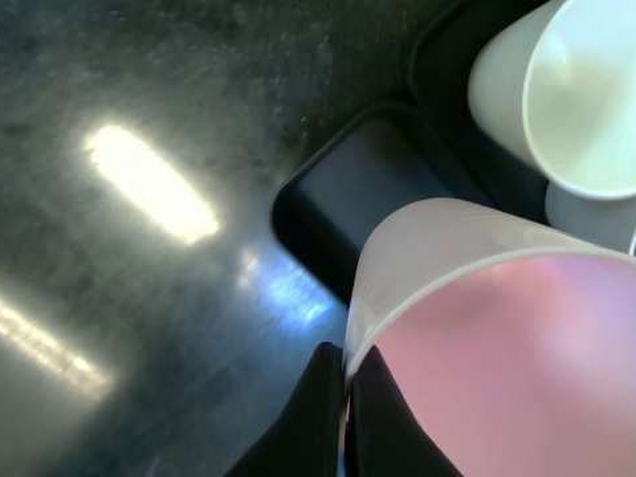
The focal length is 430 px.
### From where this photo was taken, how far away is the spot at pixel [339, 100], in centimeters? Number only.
21.8

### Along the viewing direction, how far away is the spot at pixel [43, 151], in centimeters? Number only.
21.6

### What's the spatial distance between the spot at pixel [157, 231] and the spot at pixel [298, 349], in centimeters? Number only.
10.7

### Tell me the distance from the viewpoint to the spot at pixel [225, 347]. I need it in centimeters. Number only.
25.7

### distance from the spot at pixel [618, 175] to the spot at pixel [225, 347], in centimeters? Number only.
21.3

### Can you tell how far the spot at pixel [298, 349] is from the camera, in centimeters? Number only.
26.1

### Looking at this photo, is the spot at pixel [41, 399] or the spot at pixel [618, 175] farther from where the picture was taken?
spot at pixel [41, 399]

